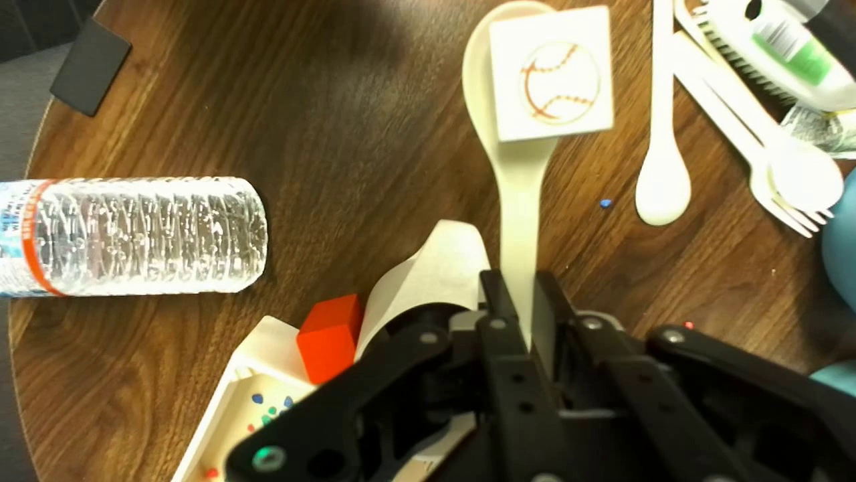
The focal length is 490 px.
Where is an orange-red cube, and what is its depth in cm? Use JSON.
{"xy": [327, 341], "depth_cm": 26.4}
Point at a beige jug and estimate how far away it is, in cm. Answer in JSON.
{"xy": [445, 264], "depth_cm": 23.5}
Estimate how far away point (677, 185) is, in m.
0.32
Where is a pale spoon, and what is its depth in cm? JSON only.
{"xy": [519, 201], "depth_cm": 15.3}
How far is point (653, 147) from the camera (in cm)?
31.5
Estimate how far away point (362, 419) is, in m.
0.10
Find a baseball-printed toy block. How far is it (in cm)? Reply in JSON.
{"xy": [556, 73], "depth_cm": 12.7}
